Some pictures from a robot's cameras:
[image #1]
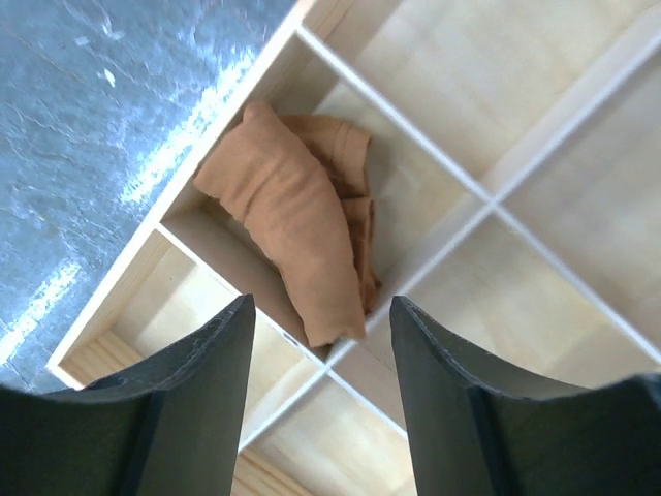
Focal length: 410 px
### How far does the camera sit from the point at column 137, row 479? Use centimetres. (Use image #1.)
That's 6.2 cm.

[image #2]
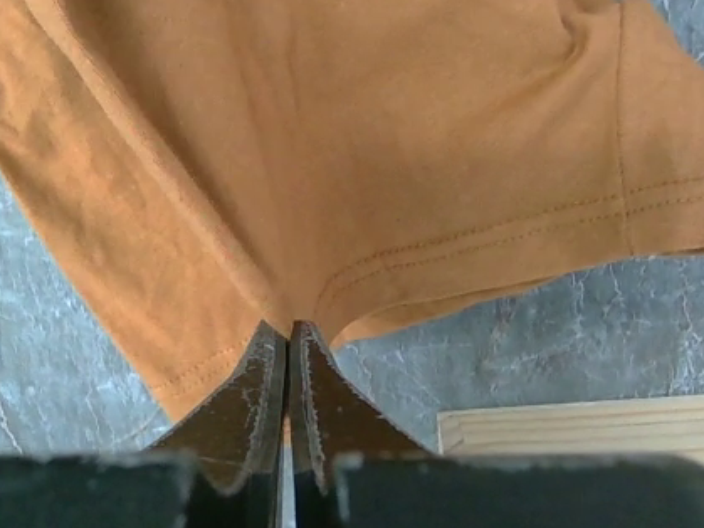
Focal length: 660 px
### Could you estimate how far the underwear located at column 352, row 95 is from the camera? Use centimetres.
18.2 cm from the camera.

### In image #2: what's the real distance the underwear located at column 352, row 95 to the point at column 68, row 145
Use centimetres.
About 8.7 cm apart.

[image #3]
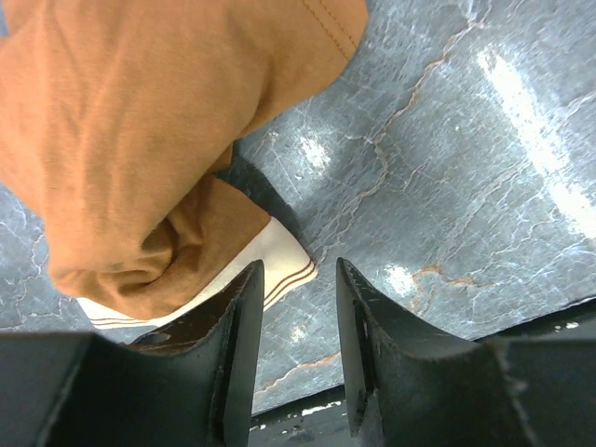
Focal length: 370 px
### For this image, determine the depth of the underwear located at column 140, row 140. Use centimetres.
The depth is 10.4 cm.

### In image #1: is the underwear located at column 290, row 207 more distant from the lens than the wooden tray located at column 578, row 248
No.

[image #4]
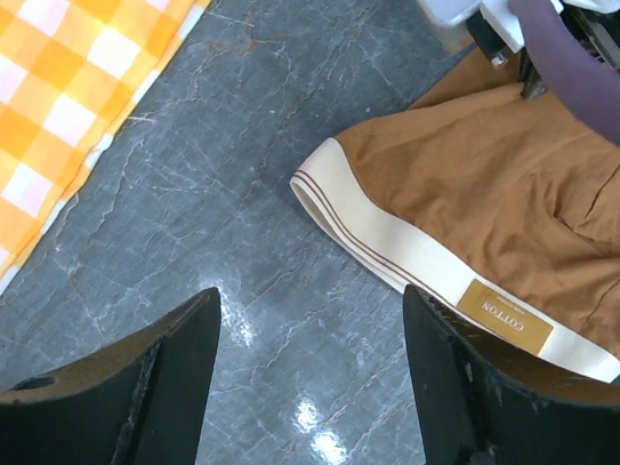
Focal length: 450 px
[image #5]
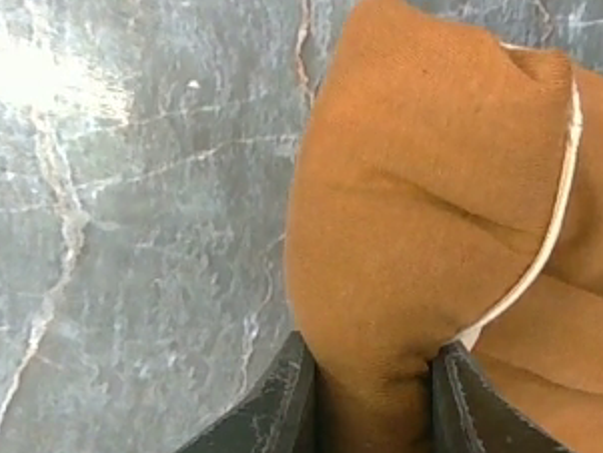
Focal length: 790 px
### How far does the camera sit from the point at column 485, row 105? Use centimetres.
11.6 cm or so.

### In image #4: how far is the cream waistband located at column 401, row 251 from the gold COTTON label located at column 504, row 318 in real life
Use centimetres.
About 8.0 cm apart.

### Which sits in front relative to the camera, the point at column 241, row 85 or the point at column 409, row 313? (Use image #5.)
The point at column 409, row 313 is closest.

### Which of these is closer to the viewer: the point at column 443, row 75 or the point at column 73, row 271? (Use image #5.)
the point at column 443, row 75

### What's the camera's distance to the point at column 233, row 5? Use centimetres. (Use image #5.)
It's about 14.4 cm away.

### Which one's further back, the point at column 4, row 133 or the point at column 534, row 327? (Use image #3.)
The point at column 534, row 327 sits farther back.

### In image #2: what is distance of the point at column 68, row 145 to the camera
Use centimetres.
Approximately 19.2 cm.

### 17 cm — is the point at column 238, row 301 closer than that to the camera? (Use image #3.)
Yes.

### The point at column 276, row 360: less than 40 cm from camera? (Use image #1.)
Yes.

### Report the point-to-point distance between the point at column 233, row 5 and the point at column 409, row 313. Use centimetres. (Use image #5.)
6.5 cm or so.

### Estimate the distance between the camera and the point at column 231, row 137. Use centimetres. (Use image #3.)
Roughly 11.8 cm.

